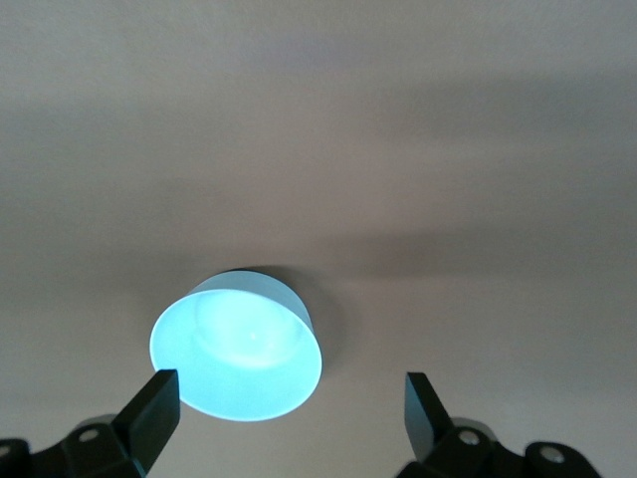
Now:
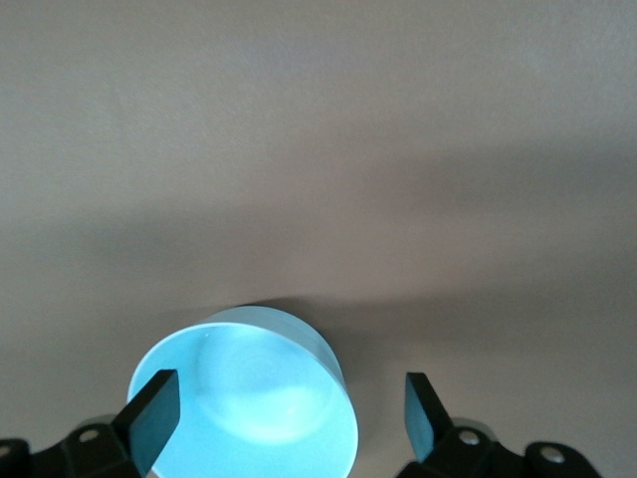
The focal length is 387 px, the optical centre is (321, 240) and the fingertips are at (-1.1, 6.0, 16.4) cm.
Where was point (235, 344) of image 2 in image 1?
[226, 298]
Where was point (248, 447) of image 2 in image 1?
[231, 371]
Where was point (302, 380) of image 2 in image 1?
[278, 325]
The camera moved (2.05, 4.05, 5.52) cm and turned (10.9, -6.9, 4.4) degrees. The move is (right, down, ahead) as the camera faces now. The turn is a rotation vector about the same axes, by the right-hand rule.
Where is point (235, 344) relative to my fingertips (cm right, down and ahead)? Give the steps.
Same point in image 1: (226, 298)
Lens distortion: small
With the camera's turn undone = (226, 298) rotated by (-10.9, 6.9, -4.4) degrees = (279, 380)
Parallax in x = 279 − 235 = 44 px
Pixels from centre = 279 − 321 = -42 px
Depth = (focal length × move right − pixels from centre × move ahead) ÷ parallax = (387 × 2.05 − (-42) × 5.52) ÷ 44 = (793.35 − (-231.84)) ÷ 44 = 1025.19 ÷ 44 = 23.3 cm
Right of the camera = (x − centre x) × depth ÷ focal length = (235 − 321) × 23.3 ÷ 387 = -5.2 cm
Down from the camera = (y − centre y) × depth ÷ focal length = (344 − 240) × 23.3 ÷ 387 = 6.3 cm
From the fingertips = (right, down, depth) − fingertips = (-5.2, 6.3, 23.3) − (-1.1, 6.0, 16.4) = (-4.1, 0.3, 6.9) cm
Between the fingers? no
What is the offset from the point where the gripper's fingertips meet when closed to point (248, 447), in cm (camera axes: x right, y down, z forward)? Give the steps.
Same point in image 1: (231, 371)
Lens distortion: small
With the camera's turn undone = (231, 371) rotated by (-10.9, 6.9, -4.4) degrees = (287, 462)
Parallax in x = 287 − 248 = 39 px
Pixels from centre = 287 − 321 = -34 px
Depth = (focal length × move right − pixels from centre × move ahead) ÷ parallax = (387 × 2.05 − (-34) × 5.52) ÷ 39 = (793.35 − (-187.68)) ÷ 39 = 981.03 ÷ 39 = 25.2 cm
Right of the camera = (x − centre x) × depth ÷ focal length = (248 − 321) × 25.2 ÷ 387 = -4.8 cm
Down from the camera = (y − centre y) × depth ÷ focal length = (447 − 240) × 25.2 ÷ 387 = 13.5 cm
From the fingertips = (right, down, depth) − fingertips = (-4.8, 13.5, 25.2) − (-1.1, 6.0, 16.4) = (-3.7, 7.5, 8.8) cm
Between the fingers? no
